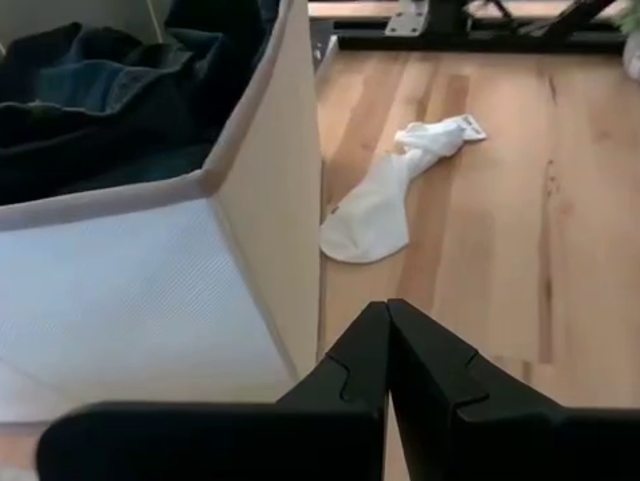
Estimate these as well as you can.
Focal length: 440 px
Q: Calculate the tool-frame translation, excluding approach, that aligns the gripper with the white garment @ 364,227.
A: 1.0 centimetres to the right, 7.2 centimetres down
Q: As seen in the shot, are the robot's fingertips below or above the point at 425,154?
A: Below
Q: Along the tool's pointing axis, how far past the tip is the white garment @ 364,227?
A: 29.9 centimetres
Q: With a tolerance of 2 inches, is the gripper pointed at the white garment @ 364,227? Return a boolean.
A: False
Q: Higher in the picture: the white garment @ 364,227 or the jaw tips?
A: The white garment @ 364,227
